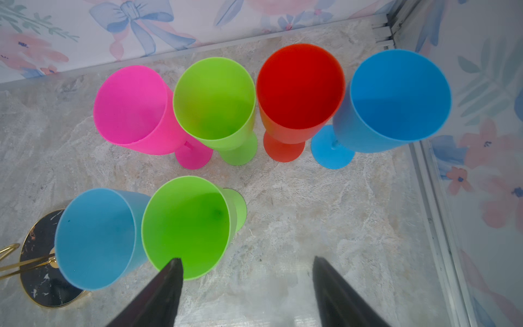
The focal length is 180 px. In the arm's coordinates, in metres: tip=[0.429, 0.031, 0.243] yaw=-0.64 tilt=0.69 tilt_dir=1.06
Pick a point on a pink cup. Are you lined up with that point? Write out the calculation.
Pink cup: pixel (133, 112)
Spot straight below the gripper: (259, 225)
Gap right in the image ≈ -0.149 m
Gap up in the image ≈ 0.136 m
Image right, in the arm's axes = (cos(yaw), sin(yaw)) = (cos(-0.64), sin(-0.64)) = (0.802, -0.597)
Image up, in the arm's axes = (-sin(yaw), cos(yaw)) = (0.597, 0.802)
Move = gap right × image right + gap up × image up = -0.149 × (0.802, -0.597) + 0.136 × (0.597, 0.802) = (-0.038, 0.198) m
New position = tip + move = (0.429, 0.031) + (-0.038, 0.198) = (0.391, 0.229) m
Length of the move = √((-0.038)² + 0.198²) = 0.202 m
Lined up (within 0.02 m)? 0.202 ≥ 0.02, so no
